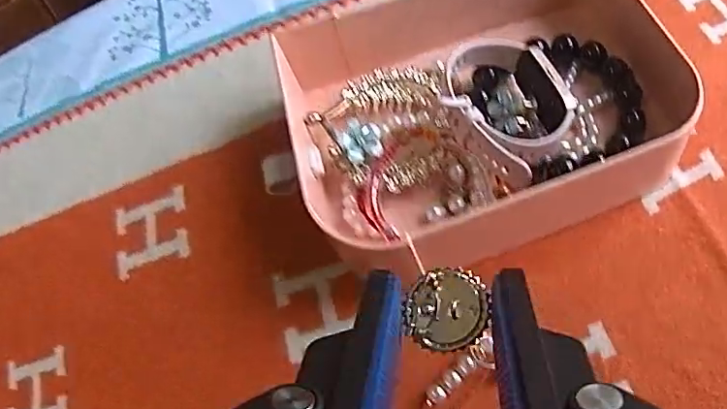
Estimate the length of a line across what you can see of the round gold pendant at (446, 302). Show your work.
Physical size ≈ 1.8 cm
Opposite edges: (446, 267), (446, 352)
Size in pixels = 352 - 267 = 85 px
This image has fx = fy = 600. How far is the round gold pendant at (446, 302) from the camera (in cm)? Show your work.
Depth = focal length × physical size / size in pixels = 600 × 1.8 / 85 = 12.7 cm
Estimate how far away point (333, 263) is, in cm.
27.4
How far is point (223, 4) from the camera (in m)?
0.40
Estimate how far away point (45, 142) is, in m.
0.34
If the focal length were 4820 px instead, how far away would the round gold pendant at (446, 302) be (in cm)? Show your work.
Depth = focal length × physical size / size in pixels = 4820 × 1.8 / 85 = 102.1 cm
